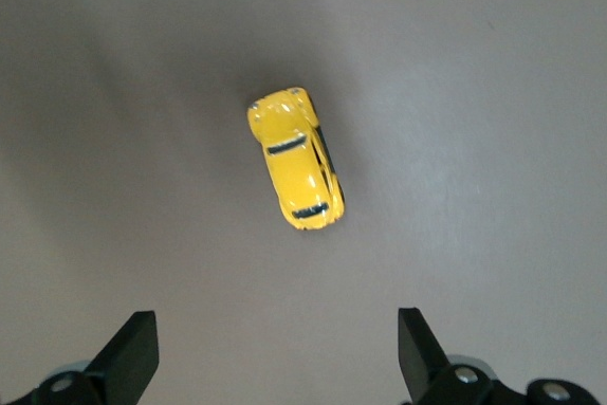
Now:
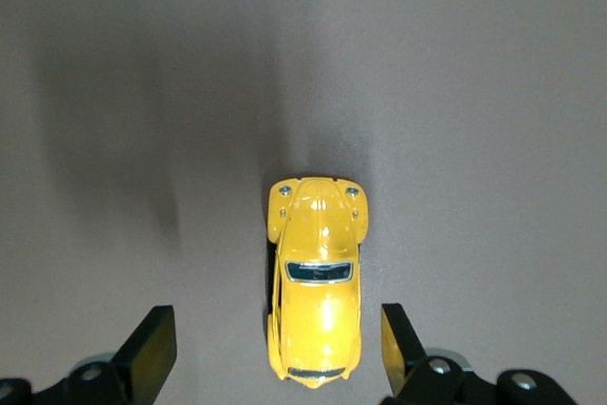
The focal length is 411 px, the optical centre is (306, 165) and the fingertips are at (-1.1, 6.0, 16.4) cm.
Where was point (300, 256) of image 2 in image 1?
[274, 141]
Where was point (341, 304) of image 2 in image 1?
[306, 160]
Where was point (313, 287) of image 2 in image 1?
[286, 155]
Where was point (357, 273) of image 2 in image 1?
[314, 140]
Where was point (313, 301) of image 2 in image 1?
[289, 164]
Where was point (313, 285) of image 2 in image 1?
[285, 154]
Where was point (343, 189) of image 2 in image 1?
[289, 93]
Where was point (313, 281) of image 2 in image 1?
[285, 152]
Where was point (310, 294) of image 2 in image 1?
[285, 160]
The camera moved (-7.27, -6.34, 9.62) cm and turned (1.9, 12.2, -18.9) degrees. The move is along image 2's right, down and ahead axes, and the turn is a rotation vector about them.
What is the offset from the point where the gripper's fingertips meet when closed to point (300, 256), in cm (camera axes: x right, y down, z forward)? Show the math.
Same point in image 1: (274, 141)
Lens distortion: small
Corrected for the turn = (274, 141) rotated by (-1.9, -12.2, 18.9) degrees = (193, 130)
Disparity in y = 130 − 256 = -126 px
Pixels from centre = 130 − 165 = -35 px
Depth = (focal length × move down − pixels from centre × move ahead) ÷ disparity = (411 × (-6.34) − (-35) × 9.62) ÷ (-126) = (-2605.74 − (-336.7)) ÷ (-126) = -2269.04 ÷ (-126) = 18.0 cm
Right of the camera = (x − centre x) × depth ÷ focal length = (300 − 306) × 18.0 ÷ 411 = -0.3 cm
Down from the camera = (y − centre y) × depth ÷ focal length = (256 − 165) × 18.0 ÷ 411 = 4.0 cm
From the fingertips = (right, down, depth) − fingertips = (-0.3, 4.0, 18.0) − (-1.1, 6.0, 16.4) = (0.8, -2.0, 1.6) cm
Would the fingertips close on that exact spot? no
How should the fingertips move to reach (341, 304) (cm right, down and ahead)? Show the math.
Same point in image 1: (306, 160)
Lens distortion: small
Corrected for the turn = (306, 160) rotated by (-1.9, -12.2, 18.9) degrees = (218, 159)
Disparity in y = 159 − 304 = -145 px
Pixels from centre = 159 − 165 = -6 px
Depth = (focal length × move down − pixels from centre × move ahead) ÷ disparity = (411 × (-6.34) − (-6) × 9.62) ÷ (-145) = (-2605.74 − (-57.72)) ÷ (-145) = -2548.02 ÷ (-145) = 17.6 cm
Right of the camera = (x − centre x) × depth ÷ focal length = (341 − 306) × 17.6 ÷ 411 = 1.5 cm
Down from the camera = (y − centre y) × depth ÷ focal length = (304 − 165) × 17.6 ÷ 411 = 6.0 cm
From the fingertips = (right, down, depth) − fingertips = (1.5, 6.0, 17.6) − (-1.1, 6.0, 16.4) = (2.6, 0.0, 1.2) cm
Would the fingertips close on that exact spot? maybe
